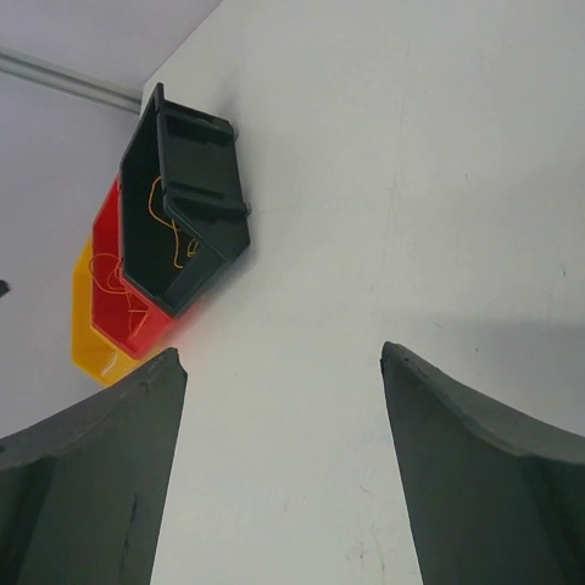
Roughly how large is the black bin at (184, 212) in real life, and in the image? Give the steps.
True size ≈ 18.0 cm
Edge pixels: (179, 105), (188, 306)
Apparent size = sqrt((188 - 179)^2 + (306 - 105)^2) = 201 px
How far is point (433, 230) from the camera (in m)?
0.249
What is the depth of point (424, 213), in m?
0.255
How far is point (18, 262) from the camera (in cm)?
75.3
